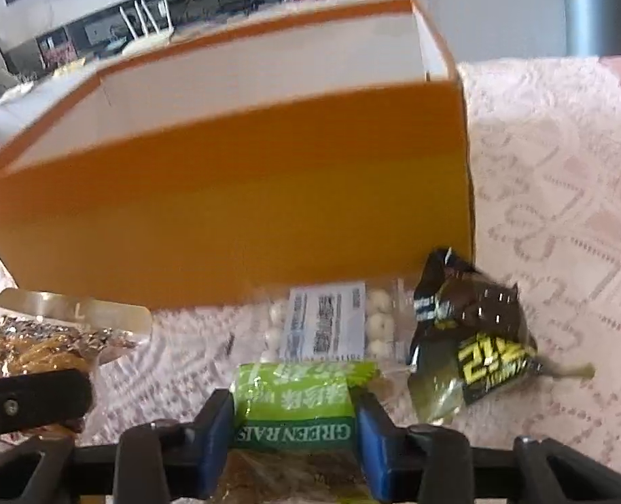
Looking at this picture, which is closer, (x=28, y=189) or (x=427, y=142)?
(x=427, y=142)

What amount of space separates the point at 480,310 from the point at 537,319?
0.05m

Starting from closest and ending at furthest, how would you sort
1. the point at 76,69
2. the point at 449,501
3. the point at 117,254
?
1. the point at 449,501
2. the point at 117,254
3. the point at 76,69

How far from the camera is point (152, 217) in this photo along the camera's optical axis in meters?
0.26

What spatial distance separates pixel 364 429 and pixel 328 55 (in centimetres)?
35.7

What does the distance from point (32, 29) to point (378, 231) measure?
2.28m

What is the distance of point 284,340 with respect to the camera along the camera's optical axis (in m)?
0.24

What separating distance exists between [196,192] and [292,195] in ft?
0.16

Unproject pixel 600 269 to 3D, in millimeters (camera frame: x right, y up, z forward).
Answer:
(165, -8, 256)

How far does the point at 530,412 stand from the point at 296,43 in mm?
332

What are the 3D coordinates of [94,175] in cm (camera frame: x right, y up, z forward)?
(-11.3, 4.1, 24.9)

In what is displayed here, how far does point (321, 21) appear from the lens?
0.39 metres

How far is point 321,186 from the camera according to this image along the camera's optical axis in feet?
0.79

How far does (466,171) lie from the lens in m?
0.23

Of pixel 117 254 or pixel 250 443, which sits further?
pixel 117 254

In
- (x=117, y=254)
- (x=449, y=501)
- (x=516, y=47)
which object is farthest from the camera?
(x=516, y=47)

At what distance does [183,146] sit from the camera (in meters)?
0.23

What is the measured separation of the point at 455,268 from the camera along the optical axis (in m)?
0.24

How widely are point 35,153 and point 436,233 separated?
11.44 inches

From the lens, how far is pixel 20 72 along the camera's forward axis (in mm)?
2005

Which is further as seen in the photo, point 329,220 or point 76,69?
point 76,69

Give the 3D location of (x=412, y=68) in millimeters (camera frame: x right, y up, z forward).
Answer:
(85, 154, 402)

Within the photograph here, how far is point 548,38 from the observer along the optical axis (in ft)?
4.98
